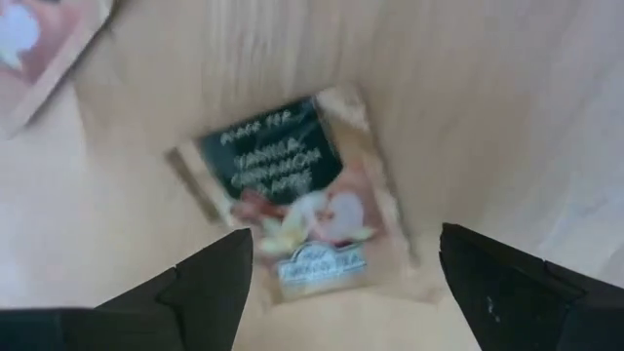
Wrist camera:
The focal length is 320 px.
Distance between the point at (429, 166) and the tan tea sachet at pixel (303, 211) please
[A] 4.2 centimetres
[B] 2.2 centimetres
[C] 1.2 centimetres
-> A
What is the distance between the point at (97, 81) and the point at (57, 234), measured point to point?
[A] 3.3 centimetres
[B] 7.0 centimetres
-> B
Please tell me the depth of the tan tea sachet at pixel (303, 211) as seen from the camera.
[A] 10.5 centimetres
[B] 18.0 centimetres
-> A
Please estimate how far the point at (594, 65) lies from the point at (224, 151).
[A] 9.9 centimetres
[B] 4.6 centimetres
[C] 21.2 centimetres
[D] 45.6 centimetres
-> A
